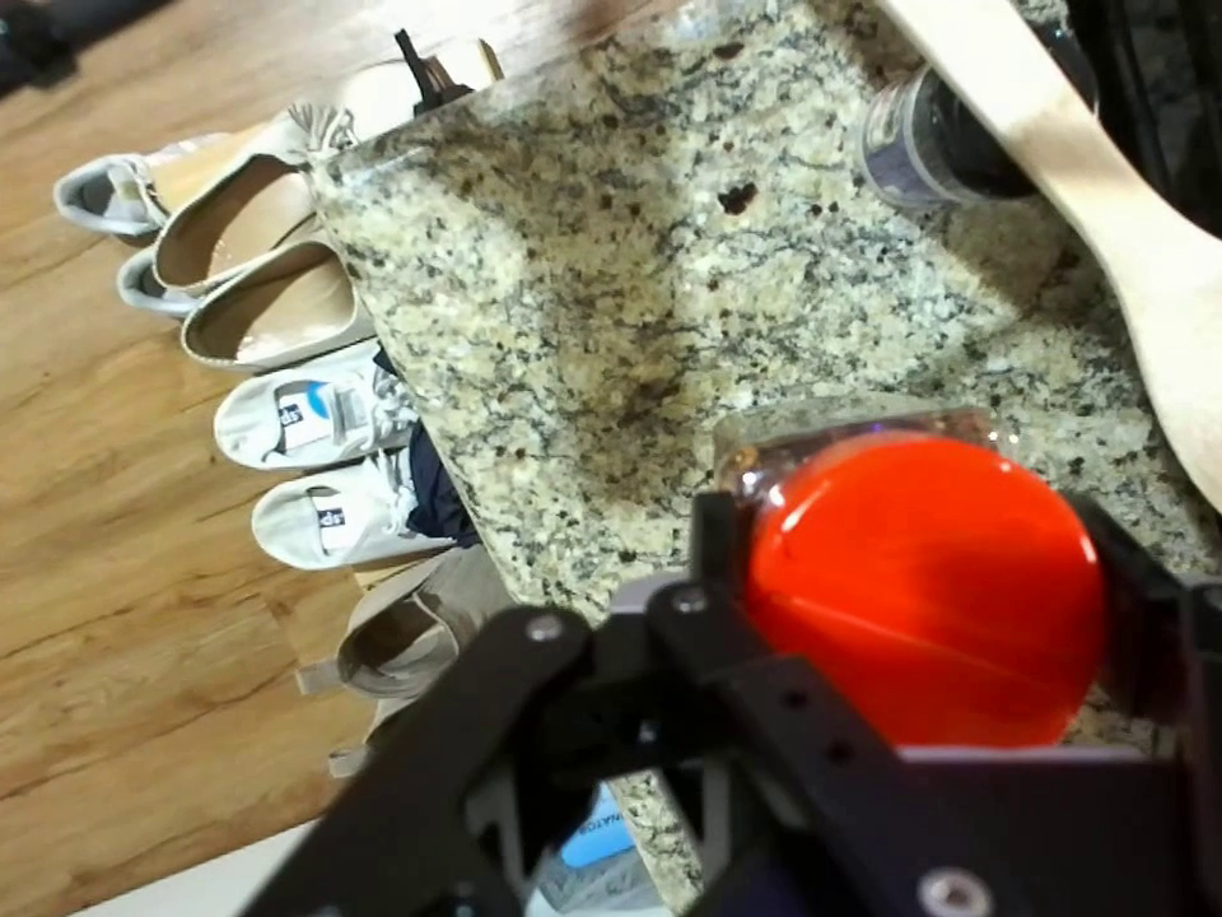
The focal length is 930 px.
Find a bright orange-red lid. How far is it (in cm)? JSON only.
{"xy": [924, 583], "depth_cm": 13.6}
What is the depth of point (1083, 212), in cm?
23.8
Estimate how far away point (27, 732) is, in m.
1.286
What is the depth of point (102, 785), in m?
1.307
